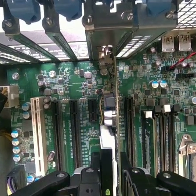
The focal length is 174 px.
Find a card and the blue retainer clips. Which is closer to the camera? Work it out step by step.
Card: at (107, 130), depth ≈ 15.1 cm
Blue retainer clips: at (67, 3), depth ≈ 7.5 cm
Comparison: 7.5 < 15.1
Closer to the camera: blue retainer clips
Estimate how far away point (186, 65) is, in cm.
18.9
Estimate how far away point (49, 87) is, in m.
0.198
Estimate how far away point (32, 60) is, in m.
0.180
